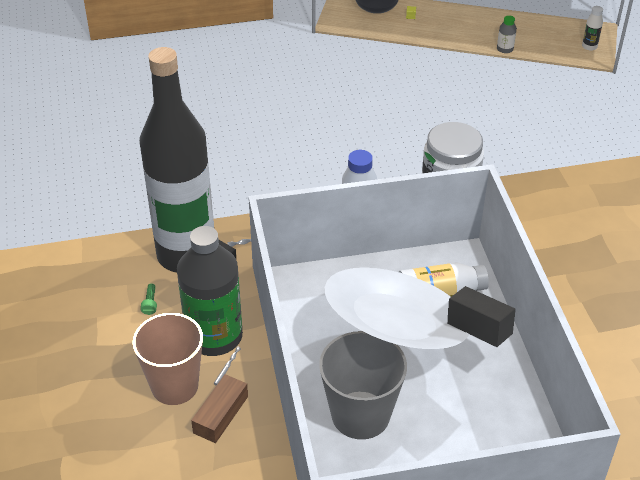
The plate @ (x=393, y=307) — depth? Answer in a sentence.
The plate @ (x=393, y=307) sits about 1.21 m away.

how far between the plate @ (x=393, y=307) and point (x=202, y=273)
Answer in a sentence.
My estimate is 0.22 m.

The bottle @ (x=211, y=291) to the cup @ (x=362, y=377), how far? Tell me briefly.
Around 0.19 m.

Estimate the distance that separates point (x=363, y=228) and the block @ (x=481, y=316). Tell me briefly.
About 0.24 m apart.

How far away does the cup @ (x=362, y=377) sit from the point where this was shot? Tell me briefly.
1.20 m, roughly.

